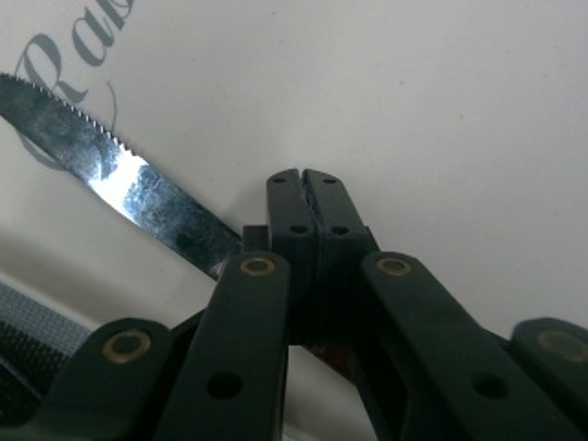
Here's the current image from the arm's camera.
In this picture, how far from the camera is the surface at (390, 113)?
11.1 centimetres

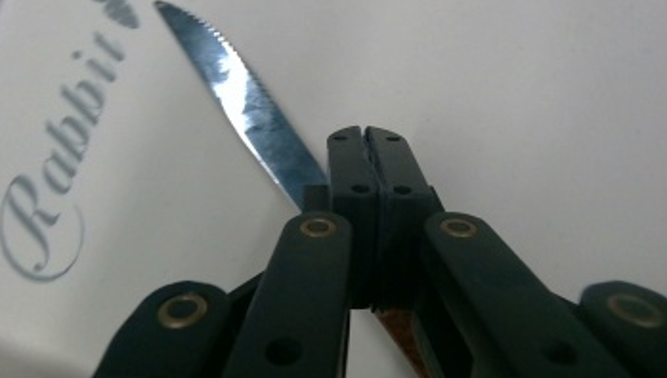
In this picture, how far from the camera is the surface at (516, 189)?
13.4 centimetres

